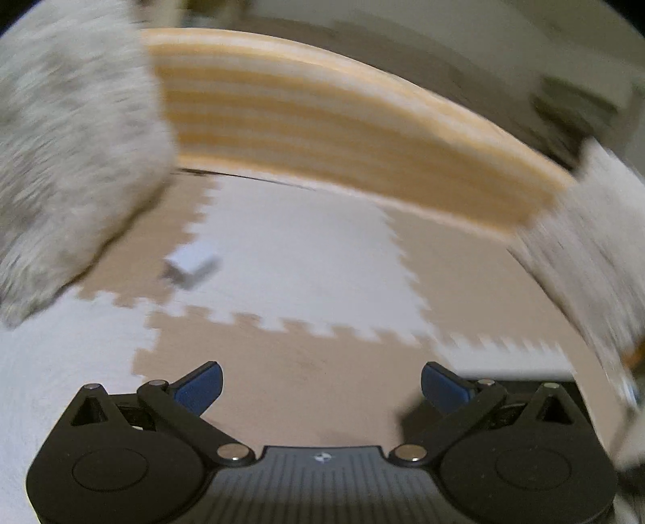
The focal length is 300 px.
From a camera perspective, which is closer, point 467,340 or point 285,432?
point 285,432

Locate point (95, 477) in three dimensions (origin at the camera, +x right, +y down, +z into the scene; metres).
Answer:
(-0.047, 0.039, 0.040)

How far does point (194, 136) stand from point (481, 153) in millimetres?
475

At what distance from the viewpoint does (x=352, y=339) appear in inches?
11.33

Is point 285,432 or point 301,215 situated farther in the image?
point 301,215

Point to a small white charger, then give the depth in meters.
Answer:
(194, 262), 0.271 meters

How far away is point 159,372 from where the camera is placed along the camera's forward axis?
0.21m

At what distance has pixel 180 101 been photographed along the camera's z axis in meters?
0.35

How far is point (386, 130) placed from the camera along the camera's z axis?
0.40 metres

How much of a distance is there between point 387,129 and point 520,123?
169.8cm

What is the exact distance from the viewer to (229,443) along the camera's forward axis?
0.06 metres

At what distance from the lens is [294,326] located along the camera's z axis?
0.28 metres

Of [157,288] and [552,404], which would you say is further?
[157,288]

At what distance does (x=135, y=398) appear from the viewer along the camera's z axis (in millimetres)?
84

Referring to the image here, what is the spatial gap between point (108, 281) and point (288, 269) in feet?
0.65

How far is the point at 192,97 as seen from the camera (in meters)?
0.34

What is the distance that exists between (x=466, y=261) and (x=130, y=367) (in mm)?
493

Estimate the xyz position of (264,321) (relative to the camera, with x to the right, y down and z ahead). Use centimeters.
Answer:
(-5.3, 2.6, 27.3)
